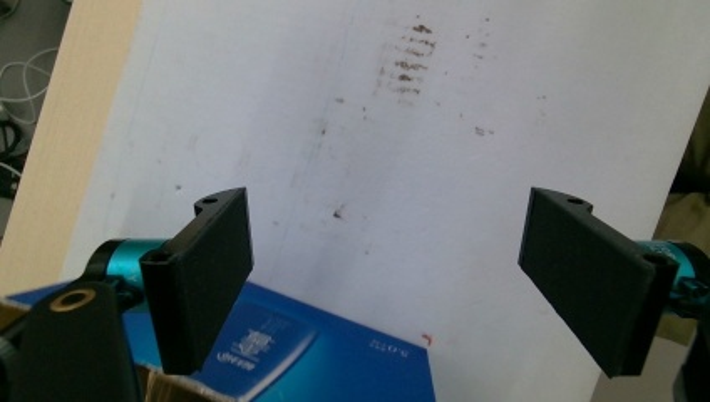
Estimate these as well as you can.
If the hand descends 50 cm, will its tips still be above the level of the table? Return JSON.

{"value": false}

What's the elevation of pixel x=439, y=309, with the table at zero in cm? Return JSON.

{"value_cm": 0.0}

